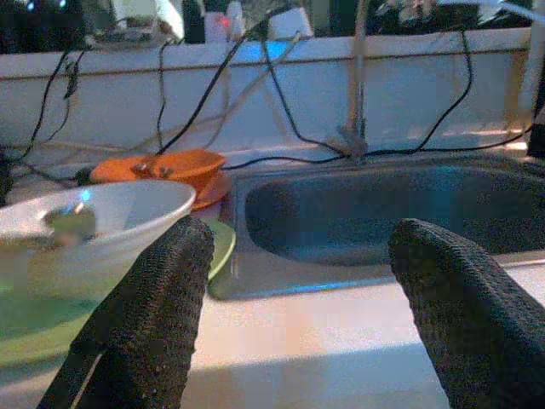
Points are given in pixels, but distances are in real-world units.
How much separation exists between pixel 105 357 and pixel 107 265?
19.3 centimetres

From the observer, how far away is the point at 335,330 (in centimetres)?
22.8

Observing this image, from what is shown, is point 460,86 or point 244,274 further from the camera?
point 460,86

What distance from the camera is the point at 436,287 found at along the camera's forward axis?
0.078 m

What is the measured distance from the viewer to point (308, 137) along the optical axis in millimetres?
691

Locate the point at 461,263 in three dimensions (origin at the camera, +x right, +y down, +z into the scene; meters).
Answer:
(0.039, 0.012, 0.071)

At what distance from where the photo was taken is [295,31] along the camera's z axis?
23.41 inches

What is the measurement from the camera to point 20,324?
9.03 inches

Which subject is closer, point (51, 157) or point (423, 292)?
point (423, 292)

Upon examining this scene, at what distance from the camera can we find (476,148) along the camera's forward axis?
2.396ft

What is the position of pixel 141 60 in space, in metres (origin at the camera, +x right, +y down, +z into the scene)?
(-0.235, -0.255, 0.600)

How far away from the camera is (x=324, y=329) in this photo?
0.754ft

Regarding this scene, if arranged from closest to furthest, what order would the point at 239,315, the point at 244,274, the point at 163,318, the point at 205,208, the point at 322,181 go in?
the point at 163,318
the point at 239,315
the point at 244,274
the point at 205,208
the point at 322,181

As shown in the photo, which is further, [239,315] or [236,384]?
[239,315]

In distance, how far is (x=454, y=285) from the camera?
0.233 ft

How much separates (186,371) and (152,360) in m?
0.019

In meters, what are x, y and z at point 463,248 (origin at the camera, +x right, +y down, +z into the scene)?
(0.042, 0.010, 0.075)

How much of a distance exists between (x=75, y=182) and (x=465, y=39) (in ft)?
2.543

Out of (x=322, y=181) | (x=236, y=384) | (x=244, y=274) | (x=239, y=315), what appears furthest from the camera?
(x=322, y=181)

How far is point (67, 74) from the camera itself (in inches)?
23.44

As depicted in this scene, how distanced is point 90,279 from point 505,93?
2.707ft

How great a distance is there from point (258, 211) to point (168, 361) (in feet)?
1.633

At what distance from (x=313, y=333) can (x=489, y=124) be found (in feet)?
2.348
